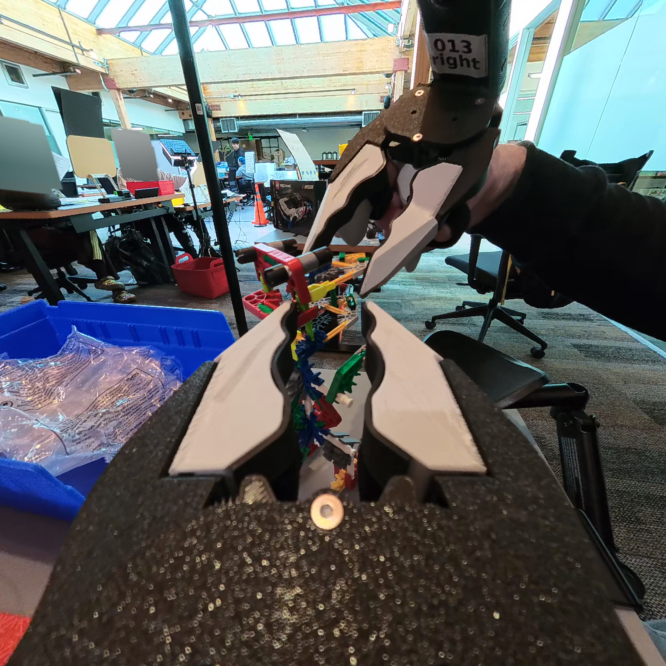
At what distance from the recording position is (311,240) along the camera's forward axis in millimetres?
192

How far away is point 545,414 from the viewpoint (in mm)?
1253

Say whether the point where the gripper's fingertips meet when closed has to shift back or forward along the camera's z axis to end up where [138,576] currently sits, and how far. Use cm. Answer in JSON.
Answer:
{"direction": "back", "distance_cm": 10.8}

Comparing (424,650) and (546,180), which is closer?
(424,650)

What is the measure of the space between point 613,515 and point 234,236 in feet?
16.06

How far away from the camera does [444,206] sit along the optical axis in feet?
0.55

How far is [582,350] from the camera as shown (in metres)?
1.68

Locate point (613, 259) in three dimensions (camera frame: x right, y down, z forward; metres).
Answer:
(0.242, -0.063, 0.241)

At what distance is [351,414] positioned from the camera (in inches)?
13.02

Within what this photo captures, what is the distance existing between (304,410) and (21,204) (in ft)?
7.12

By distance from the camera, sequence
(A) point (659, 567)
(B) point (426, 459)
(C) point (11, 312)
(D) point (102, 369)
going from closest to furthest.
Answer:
(B) point (426, 459) < (D) point (102, 369) < (C) point (11, 312) < (A) point (659, 567)

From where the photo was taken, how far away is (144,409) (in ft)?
0.95

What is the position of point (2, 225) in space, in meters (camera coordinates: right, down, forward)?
(-1.848, -0.600, 1.561)

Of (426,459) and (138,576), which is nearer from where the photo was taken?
(138,576)

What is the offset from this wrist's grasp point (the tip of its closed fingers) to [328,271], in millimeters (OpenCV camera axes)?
(-3, -24, 28)

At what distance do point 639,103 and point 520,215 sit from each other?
2.87 metres

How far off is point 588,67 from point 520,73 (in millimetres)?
1527

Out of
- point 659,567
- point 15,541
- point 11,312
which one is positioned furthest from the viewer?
point 659,567

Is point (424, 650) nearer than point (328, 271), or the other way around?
point (424, 650)

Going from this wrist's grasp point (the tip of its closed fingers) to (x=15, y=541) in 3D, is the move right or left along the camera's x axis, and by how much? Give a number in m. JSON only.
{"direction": "left", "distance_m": 0.251}

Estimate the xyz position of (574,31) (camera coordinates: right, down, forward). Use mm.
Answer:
(2247, -2802, 2599)

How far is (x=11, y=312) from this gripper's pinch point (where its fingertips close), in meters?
0.46

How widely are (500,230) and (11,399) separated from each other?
0.49 metres

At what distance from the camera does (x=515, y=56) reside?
3499 millimetres

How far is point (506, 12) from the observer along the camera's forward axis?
0.494ft

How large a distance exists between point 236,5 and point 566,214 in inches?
300.26

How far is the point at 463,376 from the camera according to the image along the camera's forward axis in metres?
0.09
